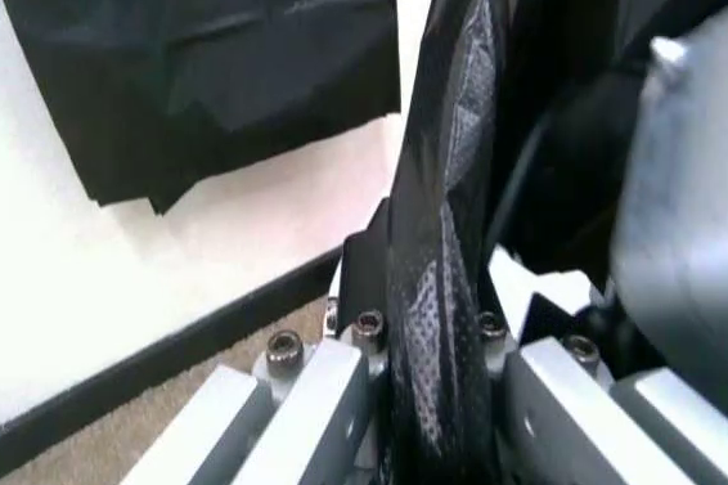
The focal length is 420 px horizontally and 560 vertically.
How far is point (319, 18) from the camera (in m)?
0.396
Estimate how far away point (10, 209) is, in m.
0.392
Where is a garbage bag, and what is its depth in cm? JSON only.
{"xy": [198, 44], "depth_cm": 35.6}
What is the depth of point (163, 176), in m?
0.397
